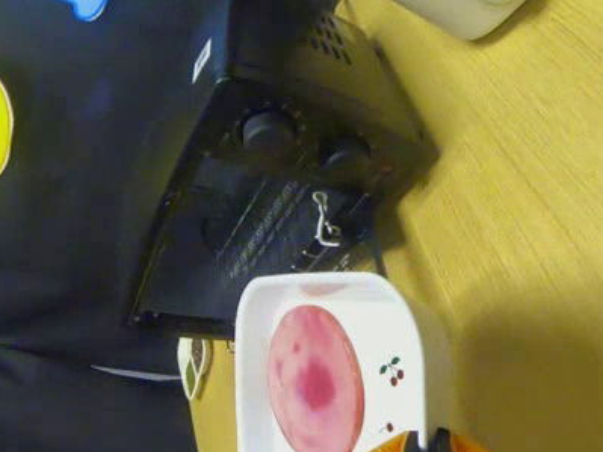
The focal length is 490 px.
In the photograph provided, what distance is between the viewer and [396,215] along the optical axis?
42.8 cm

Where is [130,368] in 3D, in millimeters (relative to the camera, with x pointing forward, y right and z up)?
(1194, -465, -403)

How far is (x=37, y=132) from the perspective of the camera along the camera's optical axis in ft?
2.639

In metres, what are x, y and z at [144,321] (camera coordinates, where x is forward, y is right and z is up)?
(0.485, -0.166, -0.106)

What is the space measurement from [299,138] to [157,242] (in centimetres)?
15.7

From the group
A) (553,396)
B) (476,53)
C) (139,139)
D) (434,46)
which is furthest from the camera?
(139,139)

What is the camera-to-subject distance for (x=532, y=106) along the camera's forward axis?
31.5cm

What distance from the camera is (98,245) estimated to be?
0.985 metres

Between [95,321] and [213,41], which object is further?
[95,321]

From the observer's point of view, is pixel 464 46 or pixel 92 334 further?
pixel 92 334

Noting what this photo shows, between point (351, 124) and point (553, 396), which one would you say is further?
point (351, 124)

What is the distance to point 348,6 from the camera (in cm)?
72.0

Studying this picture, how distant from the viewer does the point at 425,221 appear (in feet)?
1.278

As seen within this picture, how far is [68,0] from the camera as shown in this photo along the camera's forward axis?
0.663 m

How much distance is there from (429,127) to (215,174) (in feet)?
0.631

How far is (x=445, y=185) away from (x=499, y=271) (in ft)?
0.348

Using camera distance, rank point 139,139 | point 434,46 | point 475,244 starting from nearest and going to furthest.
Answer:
point 475,244 → point 434,46 → point 139,139

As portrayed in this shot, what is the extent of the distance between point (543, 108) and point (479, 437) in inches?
10.32

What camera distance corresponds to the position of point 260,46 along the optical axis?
0.350 m

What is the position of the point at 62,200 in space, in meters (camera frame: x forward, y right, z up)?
(0.902, -0.481, 0.062)

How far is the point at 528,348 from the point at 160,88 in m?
0.745

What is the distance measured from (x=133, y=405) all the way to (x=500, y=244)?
3.444 ft

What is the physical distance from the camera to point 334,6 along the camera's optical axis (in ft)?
2.394
